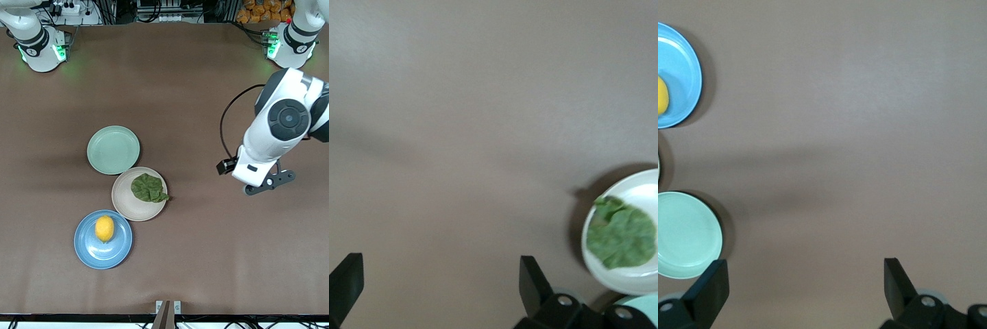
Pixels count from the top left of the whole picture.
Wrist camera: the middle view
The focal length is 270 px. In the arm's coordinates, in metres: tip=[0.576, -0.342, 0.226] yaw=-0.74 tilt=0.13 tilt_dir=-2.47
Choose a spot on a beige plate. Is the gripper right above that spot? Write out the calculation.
Beige plate: pixel (655, 193)
Going straight down, the gripper lands at: (454, 176)
Gap right in the picture ≈ 0.290 m
Gap up in the picture ≈ -0.026 m
Picture right, in the arm's axes = (cos(yaw), sin(yaw)) = (cos(-0.74), sin(-0.74)) = (0.738, -0.674)
Picture up, in the arm's axes = (-sin(yaw), cos(yaw)) = (0.674, 0.738)
Move = gap right · picture right + gap up · picture up = 0.290 · (0.738, -0.674) + (-0.026) · (0.674, 0.738) = (0.196, -0.215) m
Goal = tip + move = (0.576, -0.342) + (0.196, -0.215) = (0.772, -0.557) m
Distance to move = √(0.196² + (-0.215)²) = 0.291 m
Lined up (within 0.02 m)? 0.291 ≥ 0.02, so no
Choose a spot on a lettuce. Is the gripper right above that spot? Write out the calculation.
Lettuce: pixel (621, 236)
Going straight down, the gripper lands at: (454, 176)
Gap right in the picture ≈ 0.238 m
Gap up in the picture ≈ -0.085 m
Picture right, in the arm's axes = (cos(yaw), sin(yaw)) = (cos(-0.74), sin(-0.74)) = (0.738, -0.674)
Picture up, in the arm's axes = (-sin(yaw), cos(yaw)) = (0.674, 0.738)
Move = gap right · picture right + gap up · picture up = 0.238 · (0.738, -0.674) + (-0.085) · (0.674, 0.738) = (0.118, -0.223) m
Goal = tip + move = (0.576, -0.342) + (0.118, -0.223) = (0.694, -0.565) m
Distance to move = √(0.118² + (-0.223)²) = 0.252 m
Lined up (within 0.02 m)? 0.252 ≥ 0.02, so no
